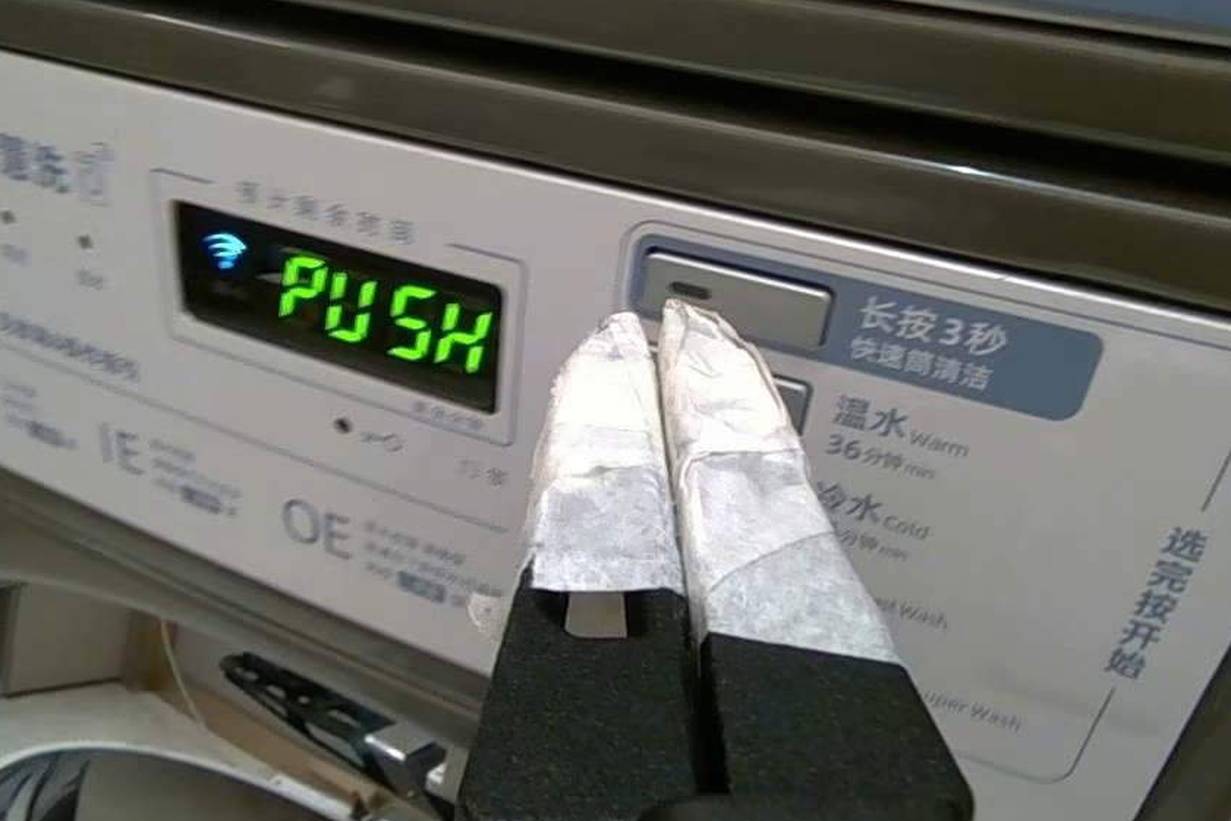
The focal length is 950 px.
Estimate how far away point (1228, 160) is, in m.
0.119
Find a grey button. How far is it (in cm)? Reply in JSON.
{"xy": [740, 296], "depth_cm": 14.9}
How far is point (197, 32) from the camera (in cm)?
16.5
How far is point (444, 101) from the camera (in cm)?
15.1
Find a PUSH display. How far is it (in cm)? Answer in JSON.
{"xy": [345, 318], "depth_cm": 17.7}
